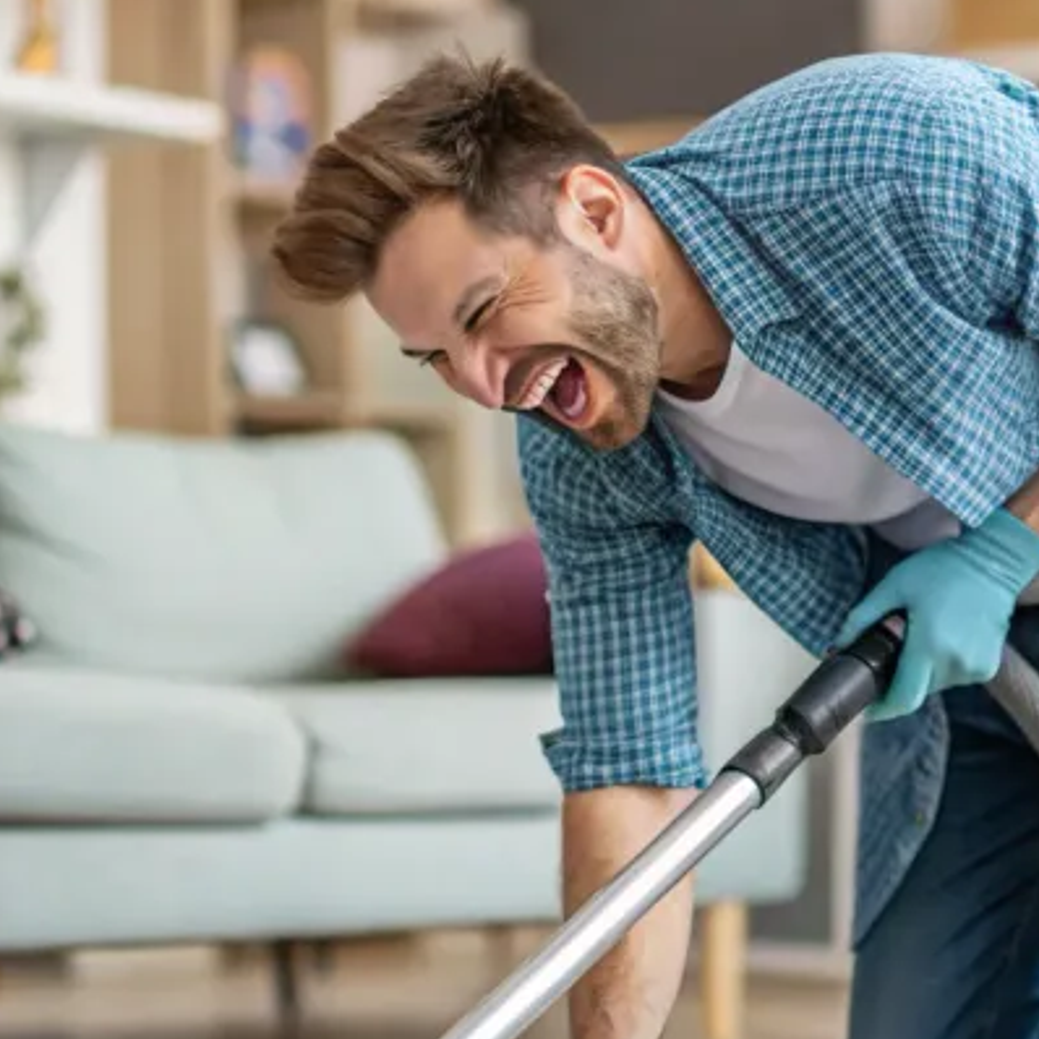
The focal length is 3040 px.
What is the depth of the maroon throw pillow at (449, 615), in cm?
383.4
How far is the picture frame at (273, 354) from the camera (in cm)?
576.6
